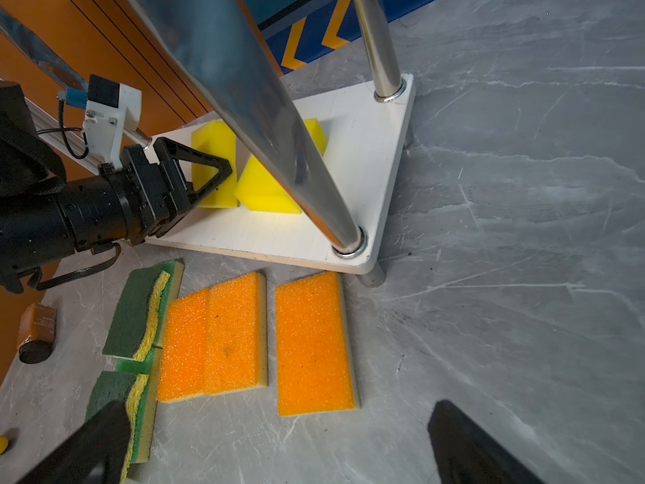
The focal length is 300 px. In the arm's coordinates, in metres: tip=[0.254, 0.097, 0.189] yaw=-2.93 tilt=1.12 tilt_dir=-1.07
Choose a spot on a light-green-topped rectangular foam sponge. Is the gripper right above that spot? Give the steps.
Light-green-topped rectangular foam sponge: at (152, 288)
Going straight down, the gripper lands at: (402, 435)
Gap right in the image ~ -0.279 m
Gap up in the image ~ 0.165 m
Image right, in the arm's axes = (cos(yaw), sin(yaw)) = (cos(-2.93), sin(-2.93)) = (-0.978, -0.210)
Image up, in the arm's axes = (-sin(yaw), cos(yaw)) = (0.210, -0.978)
Move = gap right * image right + gap up * image up = -0.279 * (-0.978, -0.210) + 0.165 * (0.210, -0.978) = (0.308, -0.103) m
Goal = tip + move = (0.254, 0.097) + (0.308, -0.103) = (0.562, -0.006) m
Distance to move = sqrt(0.308**2 + (-0.103)**2) = 0.325 m
Lined up (within 0.02 m)? 0.325 >= 0.02, so no
